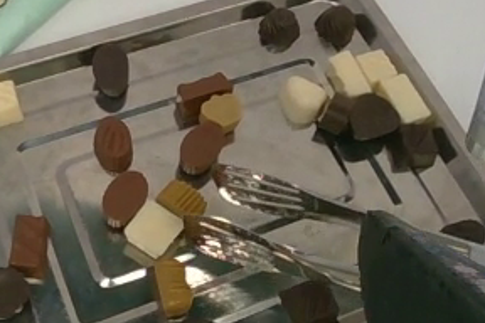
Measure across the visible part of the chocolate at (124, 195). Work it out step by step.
Real size: about 3.4 cm
Edges: (106, 217), (143, 175)
Apparent size = sqrt((143 - 106)^2 + (217 - 175)^2) = 56 px
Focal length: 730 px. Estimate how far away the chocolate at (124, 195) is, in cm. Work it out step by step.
Distance from the camera = focal length * real size / apparent size = 730 * 3.4 / 56 = 44.3 cm
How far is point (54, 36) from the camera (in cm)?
51.7
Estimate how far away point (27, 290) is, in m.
0.410
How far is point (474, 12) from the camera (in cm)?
55.2
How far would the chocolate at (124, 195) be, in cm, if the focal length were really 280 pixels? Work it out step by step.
Distance from the camera = focal length * real size / apparent size = 280 * 3.4 / 56 = 17.0 cm
